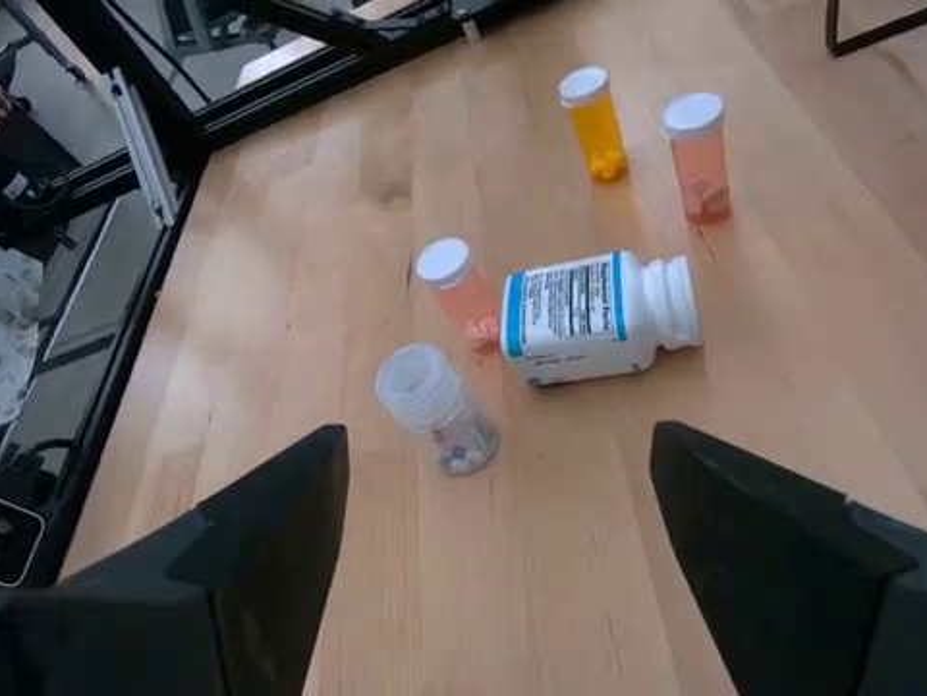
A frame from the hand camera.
Input: Sideways distance, fingertips to the small orange bottle at <586, 99>?
A: left by 2 inches B: right by 2 inches
Output: B
Input: How far do I need to slide sideways to line up with the white bottle at <595, 308>?
A: right by 2 inches B: left by 2 inches
Output: A
Input: how far in front of the tool tip is the pink bottle at <466, 296>, along the approach
A: 5 inches B: 7 inches
Output: B
Input: In image space from the wrist cam, does the gripper go up or down toward the small orange bottle at <586, 99>?
A: down B: up
Output: B
Input: Tell me whether the jaws would still fall short of the white bottle at <595, 308> once pushed 10 inches along their axis.
A: No B: Yes
Output: A
